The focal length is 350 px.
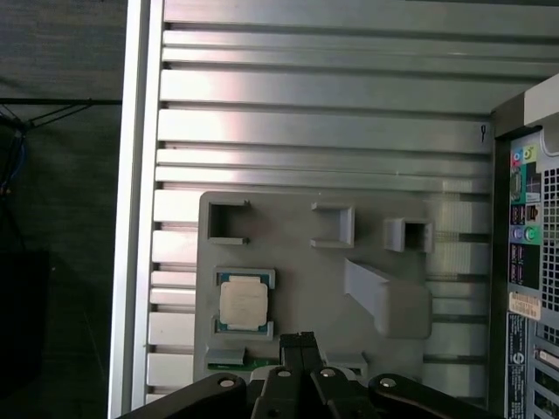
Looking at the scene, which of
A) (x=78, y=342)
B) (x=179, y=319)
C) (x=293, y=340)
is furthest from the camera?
(x=78, y=342)

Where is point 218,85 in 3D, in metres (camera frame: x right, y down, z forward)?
(-0.058, -0.127, 0.343)

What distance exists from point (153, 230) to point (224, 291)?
0.096m

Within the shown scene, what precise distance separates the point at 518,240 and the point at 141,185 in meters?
0.356

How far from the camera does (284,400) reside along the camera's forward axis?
9.1cm

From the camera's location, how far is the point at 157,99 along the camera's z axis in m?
0.342

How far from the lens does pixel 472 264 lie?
33.7 cm

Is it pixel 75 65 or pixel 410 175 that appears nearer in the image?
pixel 410 175

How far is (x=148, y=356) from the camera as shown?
0.336 m

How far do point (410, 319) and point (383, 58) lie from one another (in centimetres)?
26.4

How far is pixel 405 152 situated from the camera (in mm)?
341

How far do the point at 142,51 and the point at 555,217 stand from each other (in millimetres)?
396

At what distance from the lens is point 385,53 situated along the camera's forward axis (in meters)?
0.343

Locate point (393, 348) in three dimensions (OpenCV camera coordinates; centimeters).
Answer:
(11.0, 12.9, 32.9)

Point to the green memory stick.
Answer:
(258, 362)

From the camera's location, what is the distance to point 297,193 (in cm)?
33.9

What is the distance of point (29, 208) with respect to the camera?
119.8cm

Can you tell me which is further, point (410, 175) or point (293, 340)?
point (410, 175)
